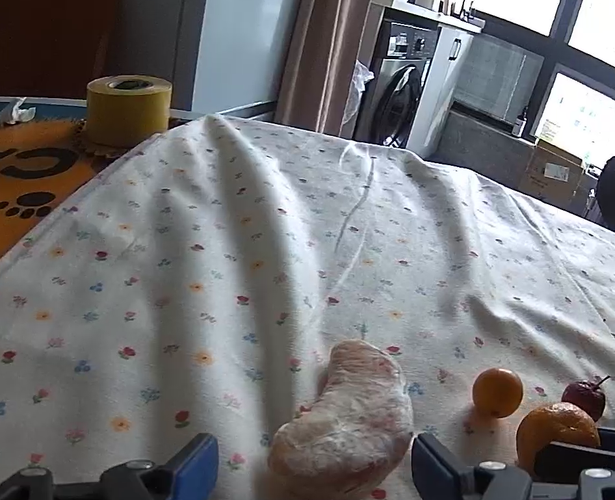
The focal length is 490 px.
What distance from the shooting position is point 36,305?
0.688ft

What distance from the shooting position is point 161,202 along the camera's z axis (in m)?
0.31

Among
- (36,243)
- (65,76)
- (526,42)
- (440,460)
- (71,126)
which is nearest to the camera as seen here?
(440,460)

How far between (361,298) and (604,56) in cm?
274.3

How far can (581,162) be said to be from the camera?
7.395 ft

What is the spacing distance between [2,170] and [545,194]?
7.941ft

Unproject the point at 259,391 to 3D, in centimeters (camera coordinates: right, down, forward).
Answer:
(-2.1, 5.9, 19.6)

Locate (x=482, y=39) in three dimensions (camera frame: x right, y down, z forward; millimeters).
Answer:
(997, -1263, 2515)

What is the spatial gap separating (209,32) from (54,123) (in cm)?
51.7

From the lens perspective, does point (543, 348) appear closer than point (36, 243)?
No

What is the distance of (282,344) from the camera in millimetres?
222

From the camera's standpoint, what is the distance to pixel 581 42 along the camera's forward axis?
2.22 m

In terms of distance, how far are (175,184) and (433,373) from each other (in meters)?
0.22

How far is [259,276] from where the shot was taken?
0.27 m

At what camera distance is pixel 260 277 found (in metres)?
0.27

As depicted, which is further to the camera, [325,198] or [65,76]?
[65,76]

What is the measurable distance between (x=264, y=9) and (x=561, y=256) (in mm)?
845

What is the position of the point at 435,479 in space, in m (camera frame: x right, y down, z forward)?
(0.032, 0.057, 0.109)

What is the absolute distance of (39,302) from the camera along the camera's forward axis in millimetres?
212

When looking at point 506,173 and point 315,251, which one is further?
point 506,173

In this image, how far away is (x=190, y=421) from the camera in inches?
6.95

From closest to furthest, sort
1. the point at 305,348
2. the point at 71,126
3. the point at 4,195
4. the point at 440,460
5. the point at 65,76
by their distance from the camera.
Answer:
1. the point at 440,460
2. the point at 305,348
3. the point at 4,195
4. the point at 71,126
5. the point at 65,76

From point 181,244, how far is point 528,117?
2.73m
